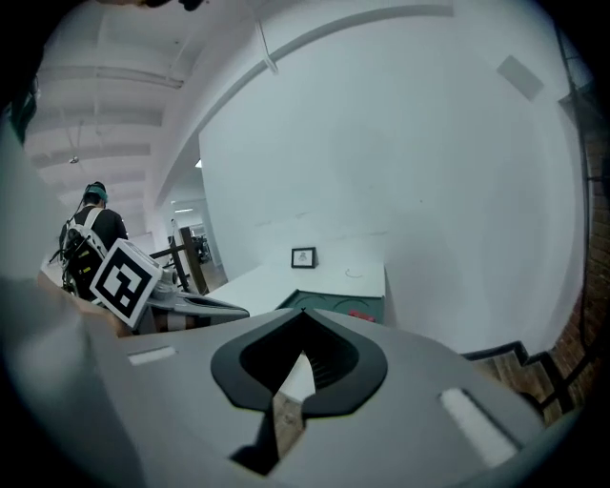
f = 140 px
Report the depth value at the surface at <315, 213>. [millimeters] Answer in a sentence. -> It's about 696 mm away.
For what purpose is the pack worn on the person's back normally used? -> Carrying equipment or belongings.
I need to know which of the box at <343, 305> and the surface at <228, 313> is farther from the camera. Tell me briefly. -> Probably the box at <343, 305>.
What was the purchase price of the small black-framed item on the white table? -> The price of the framed item cannot be determined from the photo.
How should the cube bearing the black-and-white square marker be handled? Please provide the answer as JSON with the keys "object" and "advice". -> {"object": "cube with black-and-white marker", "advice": "Avoid covering, scratching or bending the printed faces, and handle it by its edges."}
